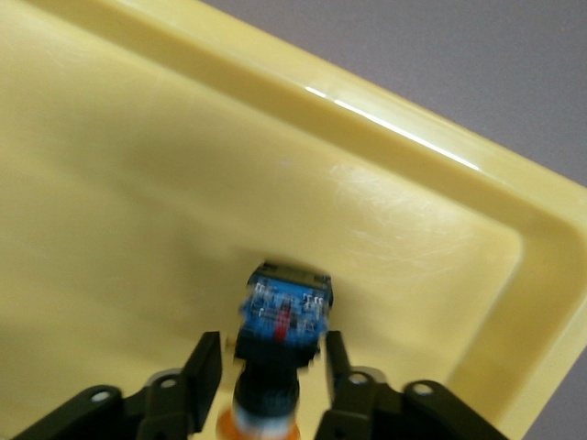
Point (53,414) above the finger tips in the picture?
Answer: No
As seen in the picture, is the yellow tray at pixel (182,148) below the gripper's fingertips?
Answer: No
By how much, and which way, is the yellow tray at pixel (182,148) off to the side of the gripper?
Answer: Left 39 mm
